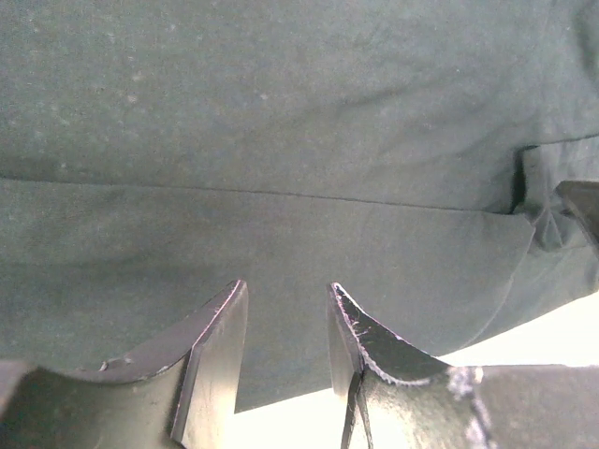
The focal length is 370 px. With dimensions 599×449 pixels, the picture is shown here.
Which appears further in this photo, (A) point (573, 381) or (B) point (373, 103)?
(B) point (373, 103)

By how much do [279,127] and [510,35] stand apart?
20.8 centimetres

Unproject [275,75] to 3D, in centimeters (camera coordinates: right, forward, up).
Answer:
(-1.6, 19.4, 8.1)

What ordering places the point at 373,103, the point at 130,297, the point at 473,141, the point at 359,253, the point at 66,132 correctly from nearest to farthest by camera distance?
the point at 66,132 → the point at 130,297 → the point at 373,103 → the point at 359,253 → the point at 473,141

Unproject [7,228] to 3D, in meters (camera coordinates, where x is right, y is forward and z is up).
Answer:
(-0.126, 0.152, 0.000)

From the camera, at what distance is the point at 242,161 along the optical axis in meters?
0.197

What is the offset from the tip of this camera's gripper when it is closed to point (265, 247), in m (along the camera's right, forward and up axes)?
(-0.015, 0.066, 0.013)

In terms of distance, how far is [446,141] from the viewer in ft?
0.879

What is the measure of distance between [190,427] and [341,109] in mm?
189

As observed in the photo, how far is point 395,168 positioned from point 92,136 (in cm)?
18.0

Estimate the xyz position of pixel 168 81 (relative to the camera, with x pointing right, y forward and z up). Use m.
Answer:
(-0.064, 0.170, 0.068)

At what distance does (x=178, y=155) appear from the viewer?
0.180 m

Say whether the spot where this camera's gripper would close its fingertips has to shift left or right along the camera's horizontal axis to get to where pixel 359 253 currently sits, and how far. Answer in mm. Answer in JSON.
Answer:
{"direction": "right", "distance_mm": 46}

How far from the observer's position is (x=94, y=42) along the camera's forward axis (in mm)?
153

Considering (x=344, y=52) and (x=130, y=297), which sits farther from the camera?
(x=344, y=52)

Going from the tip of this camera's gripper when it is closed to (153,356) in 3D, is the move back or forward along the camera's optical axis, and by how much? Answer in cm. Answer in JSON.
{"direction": "back", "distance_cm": 7.5}

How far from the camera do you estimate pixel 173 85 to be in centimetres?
17.1

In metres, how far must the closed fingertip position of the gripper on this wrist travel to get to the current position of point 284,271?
0.077

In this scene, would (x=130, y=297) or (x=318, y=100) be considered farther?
(x=318, y=100)

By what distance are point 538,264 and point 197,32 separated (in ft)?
1.240

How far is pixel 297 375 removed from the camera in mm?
249

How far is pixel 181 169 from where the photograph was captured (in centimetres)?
18.2

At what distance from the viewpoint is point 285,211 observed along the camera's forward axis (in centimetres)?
21.6

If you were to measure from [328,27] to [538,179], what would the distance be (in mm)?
253

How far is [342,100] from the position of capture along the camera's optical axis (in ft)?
0.714

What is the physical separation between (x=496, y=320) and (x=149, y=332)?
0.320 metres

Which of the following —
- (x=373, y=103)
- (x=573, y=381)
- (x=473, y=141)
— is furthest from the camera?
(x=473, y=141)
